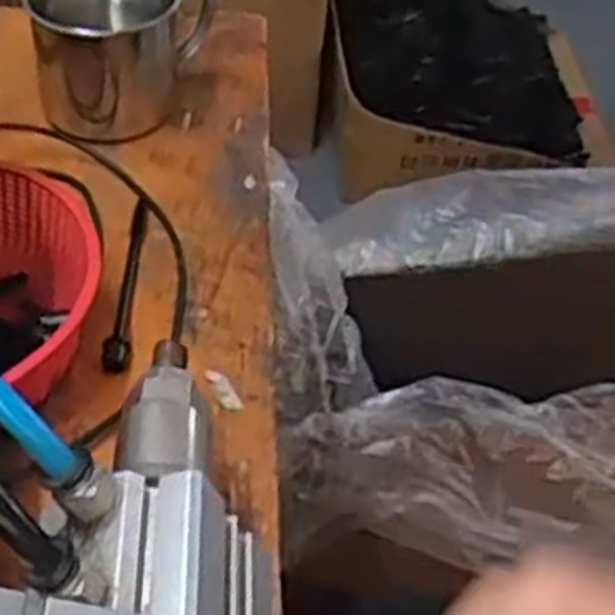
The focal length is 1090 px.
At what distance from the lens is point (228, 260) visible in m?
0.48

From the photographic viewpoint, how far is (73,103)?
521 mm

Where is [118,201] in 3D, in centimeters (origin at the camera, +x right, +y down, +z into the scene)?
(-8.7, -4.8, 49.6)

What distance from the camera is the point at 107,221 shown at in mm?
487

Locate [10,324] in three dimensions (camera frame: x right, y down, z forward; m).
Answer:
(-0.116, 0.007, 0.424)

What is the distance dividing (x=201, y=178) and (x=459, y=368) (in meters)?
0.55

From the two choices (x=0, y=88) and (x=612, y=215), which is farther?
(x=612, y=215)

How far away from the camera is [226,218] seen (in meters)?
0.50

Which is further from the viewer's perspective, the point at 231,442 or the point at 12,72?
the point at 12,72

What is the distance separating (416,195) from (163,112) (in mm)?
471

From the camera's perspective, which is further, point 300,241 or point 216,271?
point 300,241

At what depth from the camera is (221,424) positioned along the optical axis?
419 mm

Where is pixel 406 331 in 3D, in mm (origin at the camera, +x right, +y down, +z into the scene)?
(87, 21, 981)

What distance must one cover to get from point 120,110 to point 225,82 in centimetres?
6.6

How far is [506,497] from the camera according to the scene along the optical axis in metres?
0.74

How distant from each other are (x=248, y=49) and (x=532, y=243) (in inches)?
17.43

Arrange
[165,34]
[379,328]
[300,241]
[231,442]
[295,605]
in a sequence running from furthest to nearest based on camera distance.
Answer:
[379,328]
[300,241]
[295,605]
[165,34]
[231,442]

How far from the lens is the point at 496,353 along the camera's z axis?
101.0 centimetres

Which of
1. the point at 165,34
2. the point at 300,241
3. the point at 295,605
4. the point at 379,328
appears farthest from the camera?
the point at 379,328

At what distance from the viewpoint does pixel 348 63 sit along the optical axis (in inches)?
62.47

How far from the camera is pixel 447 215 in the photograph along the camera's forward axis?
963 millimetres

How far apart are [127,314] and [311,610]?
24.6 cm

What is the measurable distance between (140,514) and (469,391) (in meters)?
0.50
